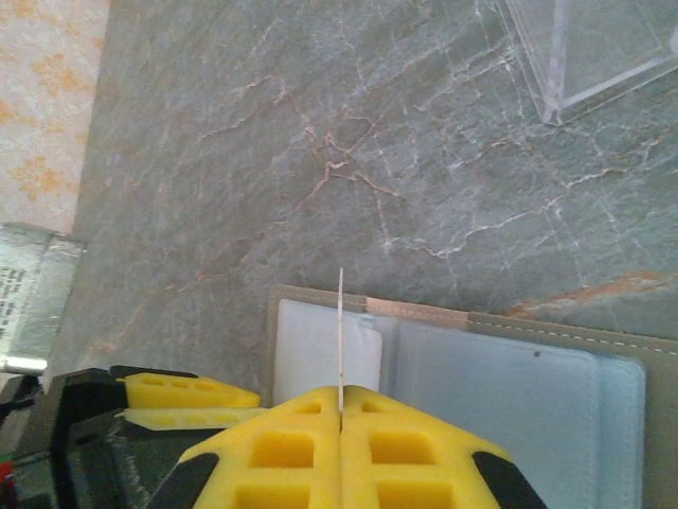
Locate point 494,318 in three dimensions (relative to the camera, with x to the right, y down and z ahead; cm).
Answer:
(4.8, 2.2, 13.2)

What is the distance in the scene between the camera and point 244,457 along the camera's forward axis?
64 millimetres

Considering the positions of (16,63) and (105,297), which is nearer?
(105,297)

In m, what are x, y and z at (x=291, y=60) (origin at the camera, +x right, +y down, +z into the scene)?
(-0.029, -0.106, 0.231)

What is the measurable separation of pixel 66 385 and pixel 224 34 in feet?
0.816

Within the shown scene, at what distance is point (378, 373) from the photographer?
0.158m

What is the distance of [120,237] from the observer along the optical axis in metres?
0.381

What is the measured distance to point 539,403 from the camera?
4.68 inches

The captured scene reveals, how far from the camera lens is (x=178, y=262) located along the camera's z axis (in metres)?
0.290

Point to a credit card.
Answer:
(340, 318)

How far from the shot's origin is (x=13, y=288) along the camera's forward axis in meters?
0.121

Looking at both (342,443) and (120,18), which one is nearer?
(342,443)

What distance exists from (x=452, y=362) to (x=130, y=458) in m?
0.106

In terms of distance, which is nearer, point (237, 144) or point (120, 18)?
point (237, 144)

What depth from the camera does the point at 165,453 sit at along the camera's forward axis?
0.130 m

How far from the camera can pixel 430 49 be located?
6.49 inches

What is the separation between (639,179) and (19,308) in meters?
0.180

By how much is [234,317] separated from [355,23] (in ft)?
0.541
